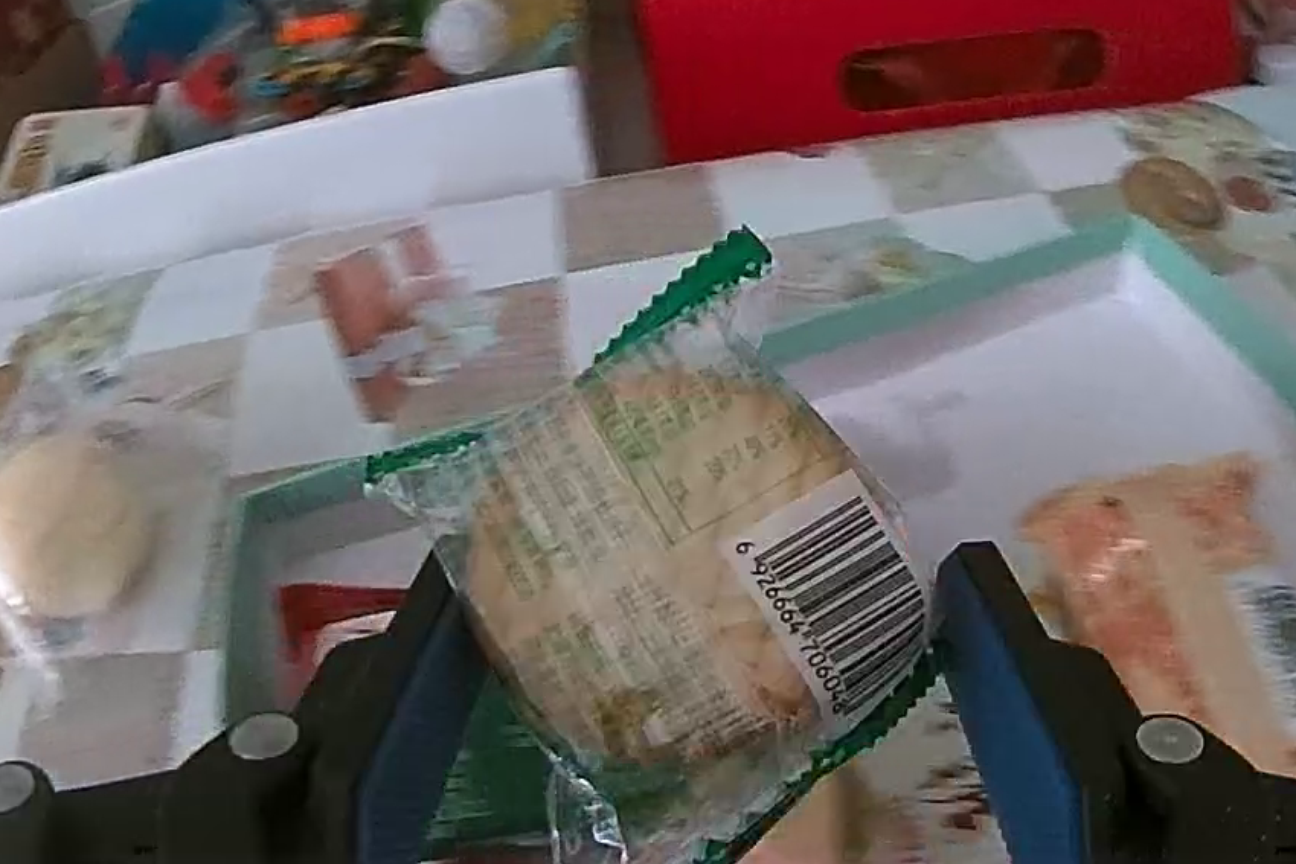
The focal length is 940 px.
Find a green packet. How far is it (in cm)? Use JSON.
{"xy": [692, 592], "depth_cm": 10.1}
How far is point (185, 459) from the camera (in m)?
0.285
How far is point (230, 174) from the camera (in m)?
0.381
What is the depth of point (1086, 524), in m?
0.198
